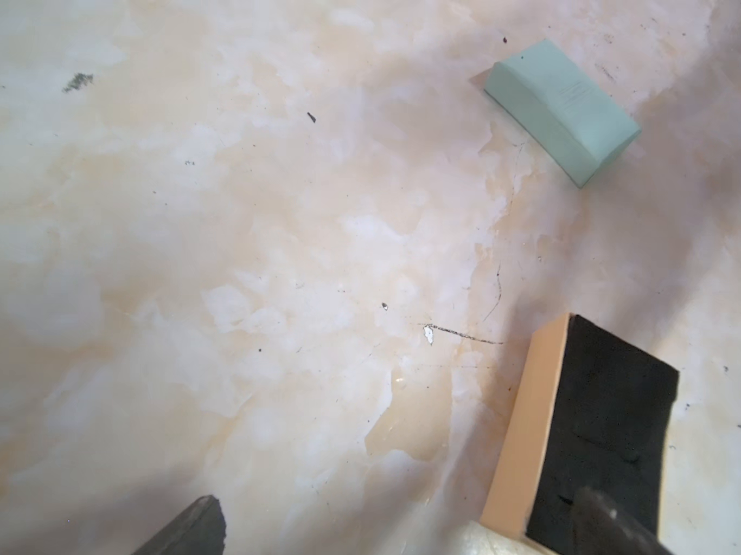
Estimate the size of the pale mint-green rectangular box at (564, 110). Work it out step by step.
True span ≈ 7.9 cm
Endpoints: (510, 56), (612, 159)
Apparent span = √((612 − 510)² + (159 − 56)²) = 145 px
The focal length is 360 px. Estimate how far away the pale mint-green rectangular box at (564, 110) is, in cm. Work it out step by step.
Depth = focal length × true span / apparent span = 360 × 7.9 / 145 = 19.6 cm
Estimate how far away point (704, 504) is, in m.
0.153
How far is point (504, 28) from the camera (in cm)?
25.0
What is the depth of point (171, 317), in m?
0.130
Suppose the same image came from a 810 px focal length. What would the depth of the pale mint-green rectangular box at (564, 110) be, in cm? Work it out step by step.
Depth = focal length × true span / apparent span = 810 × 7.9 / 145 = 44.1 cm
